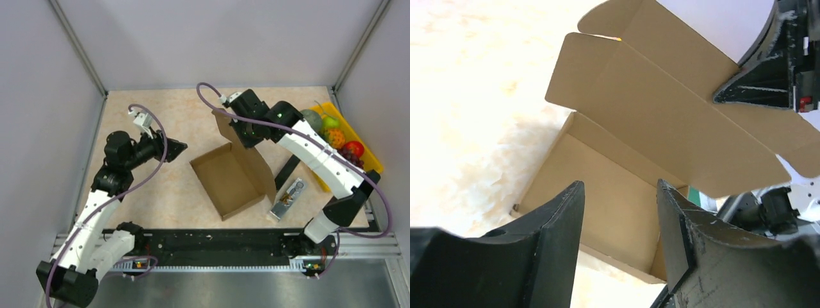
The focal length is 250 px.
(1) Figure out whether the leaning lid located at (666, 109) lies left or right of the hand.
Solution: Right.
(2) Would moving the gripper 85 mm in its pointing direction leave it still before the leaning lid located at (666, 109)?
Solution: Yep.
